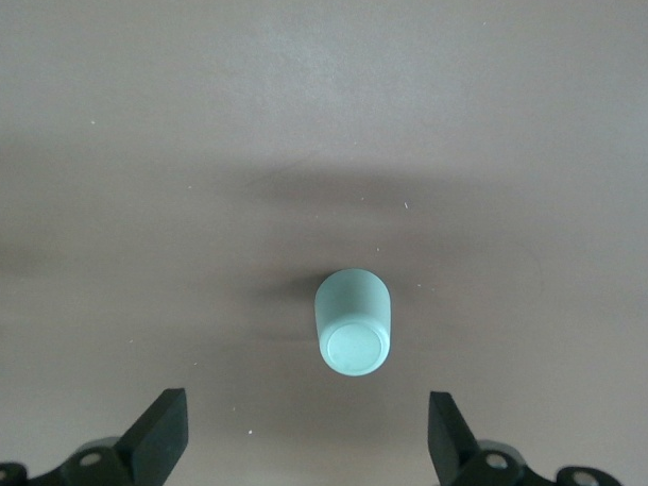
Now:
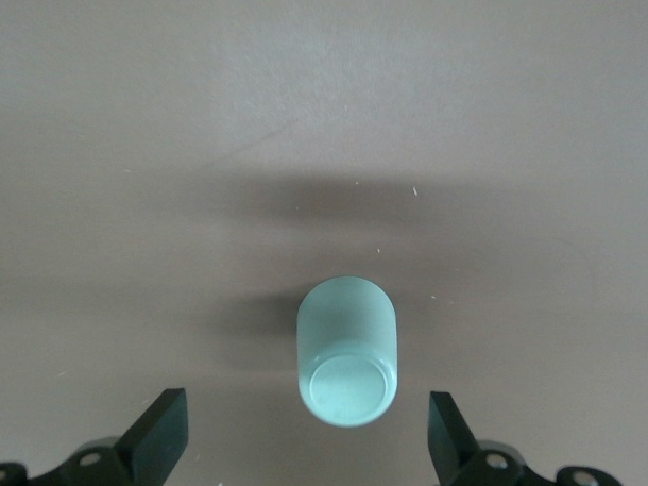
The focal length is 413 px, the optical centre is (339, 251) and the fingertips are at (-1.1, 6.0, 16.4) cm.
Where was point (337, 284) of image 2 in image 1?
[346, 274]
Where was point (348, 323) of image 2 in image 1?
[355, 302]
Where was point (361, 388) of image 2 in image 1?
[364, 348]
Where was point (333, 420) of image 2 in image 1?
[343, 371]
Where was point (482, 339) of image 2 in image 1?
[457, 317]
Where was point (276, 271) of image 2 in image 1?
[298, 262]
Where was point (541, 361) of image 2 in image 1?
[502, 335]
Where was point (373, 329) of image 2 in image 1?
[373, 306]
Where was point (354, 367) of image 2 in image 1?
[359, 333]
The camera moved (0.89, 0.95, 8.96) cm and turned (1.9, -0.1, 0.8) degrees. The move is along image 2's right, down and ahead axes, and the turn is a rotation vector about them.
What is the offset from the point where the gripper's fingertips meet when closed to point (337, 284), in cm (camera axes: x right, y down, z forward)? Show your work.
Same point in image 1: (346, 274)
Lens distortion: small
Corrected for the turn = (346, 274) rotated by (-1.9, 0.1, -0.8) degrees = (347, 288)
Parallax in x = 347 - 337 = 10 px
Pixels from centre = 347 - 339 = 8 px
Depth = (focal length · move right - pixels from centre · move ahead) / parallax = (413 · 0.89 - 8 · 8.96) / 10 = (367.57 - 71.68) / 10 = 295.89 / 10 = 29.6 cm
Right of the camera = (x - centre x) · depth / focal length = (337 - 339) · 29.6 / 413 = -0.1 cm
Down from the camera = (y - centre y) · depth / focal length = (284 - 251) · 29.6 / 413 = 2.4 cm
From the fingertips = (right, down, depth) - fingertips = (-0.1, 2.4, 29.6) - (-1.1, 6.0, 16.4) = (1.0, -3.6, 13.2) cm
Is that point where the fingertips would close? no
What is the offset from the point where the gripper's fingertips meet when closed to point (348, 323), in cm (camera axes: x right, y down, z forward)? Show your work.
Same point in image 1: (355, 302)
Lens distortion: small
Corrected for the turn = (355, 302) rotated by (-1.9, 0.1, -0.8) degrees = (357, 316)
Parallax in x = 357 - 348 = 9 px, too small to triangulate
Estimated depth ≈ 24.8 cm
Right of the camera = (x - centre x) · depth / focal length = (348 - 339) · 24.8 / 413 = 0.5 cm
Down from the camera = (y - centre y) · depth / focal length = (323 - 251) · 24.8 / 413 = 4.3 cm
From the fingertips = (right, down, depth) - fingertips = (0.5, 4.3, 24.8) - (-1.1, 6.0, 16.4) = (1.6, -1.7, 8.4) cm
Is that point where the fingertips would close? no
